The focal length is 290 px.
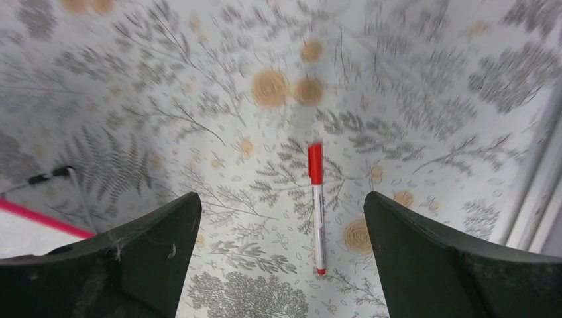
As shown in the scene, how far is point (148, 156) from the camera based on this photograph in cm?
34.5

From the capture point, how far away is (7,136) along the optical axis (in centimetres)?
39.2

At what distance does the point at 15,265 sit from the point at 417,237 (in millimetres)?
98

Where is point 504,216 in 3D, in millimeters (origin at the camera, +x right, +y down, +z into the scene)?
(207, 51, 266)

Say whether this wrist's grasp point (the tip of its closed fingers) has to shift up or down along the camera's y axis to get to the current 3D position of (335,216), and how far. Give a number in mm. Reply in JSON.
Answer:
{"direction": "down", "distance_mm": 40}

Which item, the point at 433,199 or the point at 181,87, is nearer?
the point at 433,199

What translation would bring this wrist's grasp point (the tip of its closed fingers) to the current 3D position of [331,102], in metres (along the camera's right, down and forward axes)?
(0.048, -0.078, 0.136)

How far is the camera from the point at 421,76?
0.262 meters

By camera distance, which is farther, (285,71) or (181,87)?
(181,87)

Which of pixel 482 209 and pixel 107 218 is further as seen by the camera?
pixel 107 218

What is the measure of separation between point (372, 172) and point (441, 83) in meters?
0.103

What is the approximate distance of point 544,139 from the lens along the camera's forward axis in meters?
0.249

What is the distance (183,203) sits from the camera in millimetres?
125

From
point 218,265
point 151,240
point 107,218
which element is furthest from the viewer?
point 107,218

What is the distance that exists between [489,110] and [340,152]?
0.449ft

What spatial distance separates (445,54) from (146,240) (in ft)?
0.912

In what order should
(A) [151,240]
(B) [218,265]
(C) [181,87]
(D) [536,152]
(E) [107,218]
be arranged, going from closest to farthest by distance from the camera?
(A) [151,240], (D) [536,152], (C) [181,87], (B) [218,265], (E) [107,218]

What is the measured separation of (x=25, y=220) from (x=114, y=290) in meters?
0.214

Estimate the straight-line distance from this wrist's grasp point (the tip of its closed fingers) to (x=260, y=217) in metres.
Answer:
0.182

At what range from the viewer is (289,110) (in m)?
0.296

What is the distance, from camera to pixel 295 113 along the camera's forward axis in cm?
29.5

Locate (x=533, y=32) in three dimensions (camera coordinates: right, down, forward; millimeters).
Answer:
(208, -109, 237)

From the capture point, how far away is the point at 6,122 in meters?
0.388

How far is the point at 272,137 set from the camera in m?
0.305

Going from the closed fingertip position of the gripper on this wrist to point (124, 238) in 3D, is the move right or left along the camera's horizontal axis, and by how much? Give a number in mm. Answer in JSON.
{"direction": "left", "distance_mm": 47}

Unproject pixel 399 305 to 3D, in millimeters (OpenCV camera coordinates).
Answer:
(43, 53, 105)

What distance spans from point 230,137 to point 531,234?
12.12 inches
